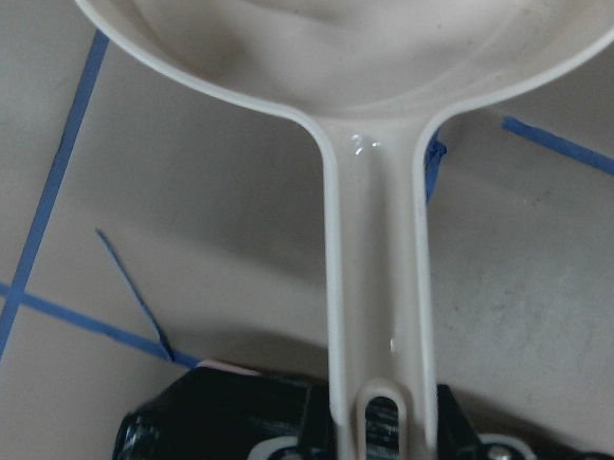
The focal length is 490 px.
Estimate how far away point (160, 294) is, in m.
0.341
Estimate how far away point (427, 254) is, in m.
0.150
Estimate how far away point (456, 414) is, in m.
0.133
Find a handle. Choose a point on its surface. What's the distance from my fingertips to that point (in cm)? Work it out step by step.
Where the fingertips would meet: pixel (378, 417), depth ≈ 16.0 cm
Handle: pixel (381, 348), depth ≈ 14.9 cm
Forward = object depth − fingertip depth = 14.9 − 16.0 = -1.1 cm
Right of the fingertips ≈ 0.0 cm
Down from the fingertips ≈ -2.5 cm
Distance = √(forward² + right² + down²) = √((-1.1)² + 0.0² + (-2.5)²) = 2.7 cm
